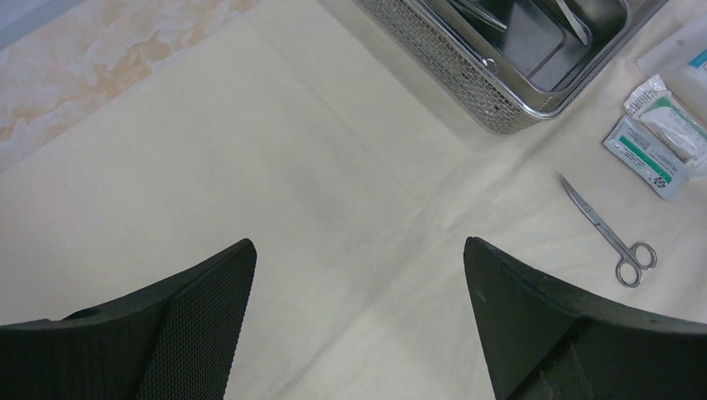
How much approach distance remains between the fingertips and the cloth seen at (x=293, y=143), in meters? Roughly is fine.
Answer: 0.18 m
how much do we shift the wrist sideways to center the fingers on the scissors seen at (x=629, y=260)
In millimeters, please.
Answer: 277 mm right
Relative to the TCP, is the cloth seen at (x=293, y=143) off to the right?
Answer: no
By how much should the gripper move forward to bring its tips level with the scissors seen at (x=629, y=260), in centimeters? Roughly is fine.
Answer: 11 cm
